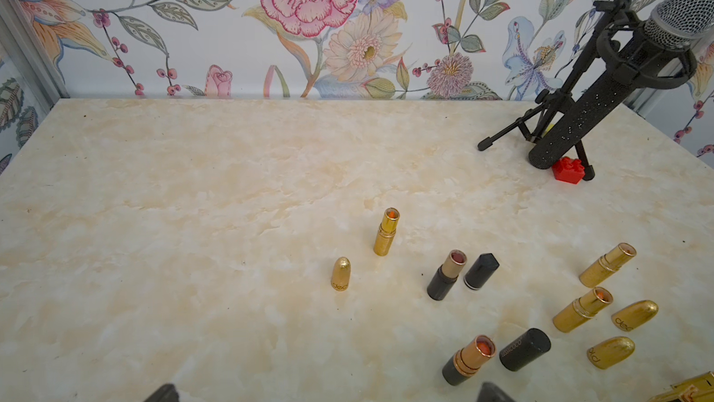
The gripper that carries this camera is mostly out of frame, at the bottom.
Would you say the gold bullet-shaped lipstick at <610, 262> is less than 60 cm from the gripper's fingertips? yes
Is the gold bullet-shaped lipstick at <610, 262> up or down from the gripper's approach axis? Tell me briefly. Move down.
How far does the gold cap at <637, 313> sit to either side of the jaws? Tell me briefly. 31.3 cm right or so.
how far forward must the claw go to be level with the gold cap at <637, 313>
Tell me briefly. About 17.5 cm.
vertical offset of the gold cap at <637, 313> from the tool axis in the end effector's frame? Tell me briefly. Go 12.1 cm down.
